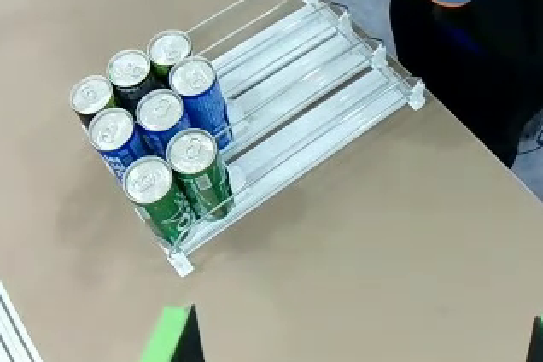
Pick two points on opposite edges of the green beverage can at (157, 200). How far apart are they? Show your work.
Actual size ≈ 4.5 cm
Edge pixels: (141, 213), (177, 186)
Apparent size = √((177 - 141)² + (213 - 186)²) = 45 px
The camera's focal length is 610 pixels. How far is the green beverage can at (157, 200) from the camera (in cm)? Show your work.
Depth = focal length · actual size / apparent size = 610 · 4.5 / 45 = 61.0 cm
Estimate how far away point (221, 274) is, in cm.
68.7
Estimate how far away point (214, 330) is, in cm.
65.5
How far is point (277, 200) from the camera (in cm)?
73.1
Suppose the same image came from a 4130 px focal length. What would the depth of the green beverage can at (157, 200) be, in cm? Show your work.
Depth = focal length · actual size / apparent size = 4130 · 4.5 / 45 = 413.0 cm
